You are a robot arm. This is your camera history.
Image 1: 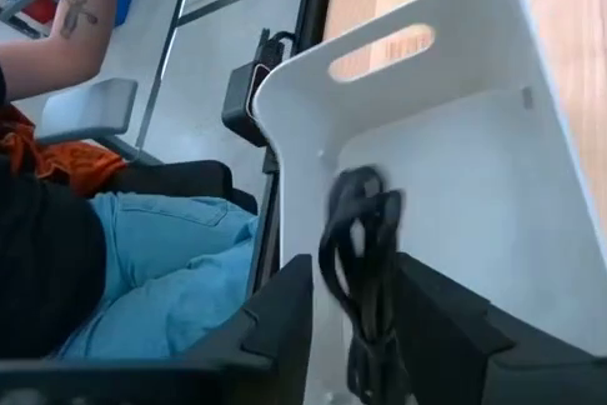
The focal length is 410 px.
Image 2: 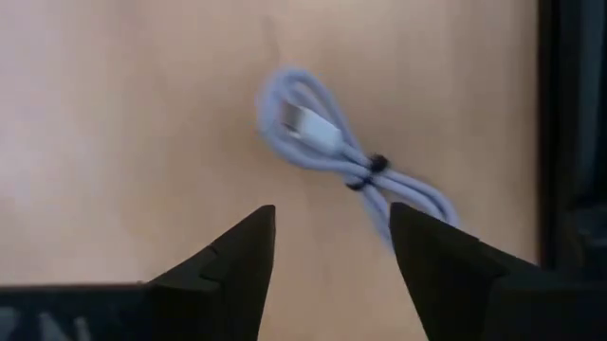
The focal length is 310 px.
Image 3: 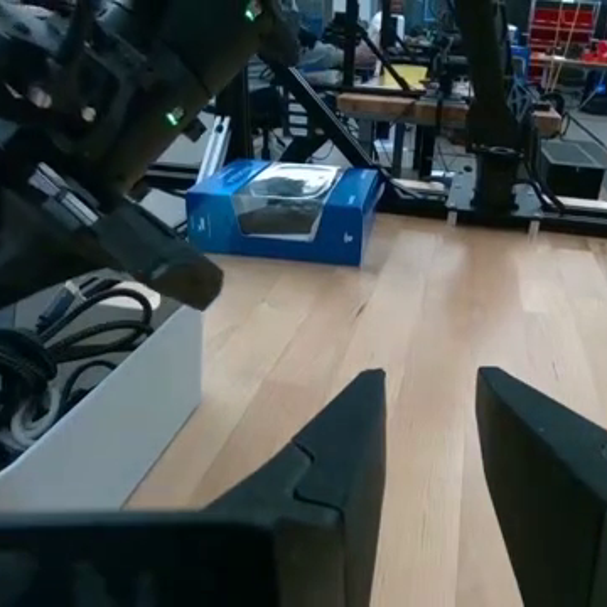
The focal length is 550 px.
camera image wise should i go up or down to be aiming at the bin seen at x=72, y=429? down
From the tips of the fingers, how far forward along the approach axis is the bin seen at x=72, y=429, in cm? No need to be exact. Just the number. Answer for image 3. 9
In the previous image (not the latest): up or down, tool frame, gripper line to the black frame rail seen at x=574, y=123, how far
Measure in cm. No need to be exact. 3 up
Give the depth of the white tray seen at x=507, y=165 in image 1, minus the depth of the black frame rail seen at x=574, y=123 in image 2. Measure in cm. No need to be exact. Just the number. 8
